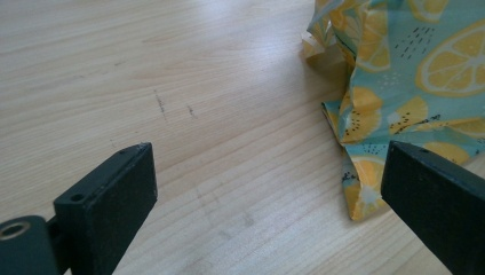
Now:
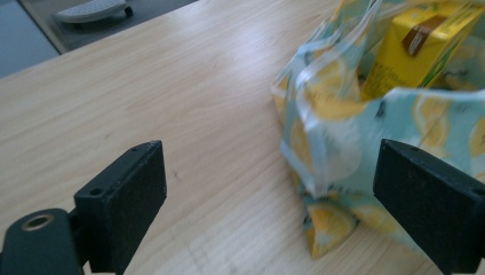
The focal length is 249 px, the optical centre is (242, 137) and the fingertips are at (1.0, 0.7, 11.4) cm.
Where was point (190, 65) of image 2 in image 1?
[219, 11]
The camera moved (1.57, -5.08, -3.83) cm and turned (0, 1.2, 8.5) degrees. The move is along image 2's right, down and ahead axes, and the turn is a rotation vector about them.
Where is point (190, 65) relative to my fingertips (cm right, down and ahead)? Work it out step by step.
Match in image 1: (219, 11)
Lens distortion: small
With the camera's turn undone = (219, 11) rotated by (0, -1.2, -8.5) degrees = (195, 16)
Shift in y = 16 - 65 = -49 px
Pixels from centre = 16 - 137 = -121 px
Depth = (focal length * move down - pixels from centre * move ahead) / shift = (249 * (-5.08) - (-121) * (-3.83)) / (-49) = (-1264.92 - 463.43) / (-49) = -1728.35 / (-49) = 35.3 cm
Right of the camera = (x - centre x) * depth / focal length = (190 - 242) * 35.3 / 249 = -7.4 cm
Down from the camera = (y - centre y) * depth / focal length = (65 - 137) * 35.3 / 249 = -10.2 cm
From the fingertips = (right, down, depth) - fingertips = (-7.4, -10.2, 35.3) - (1.0, 0.7, 11.4) = (-8.4, -10.9, 23.9) cm
Would the fingertips close on that exact spot? no
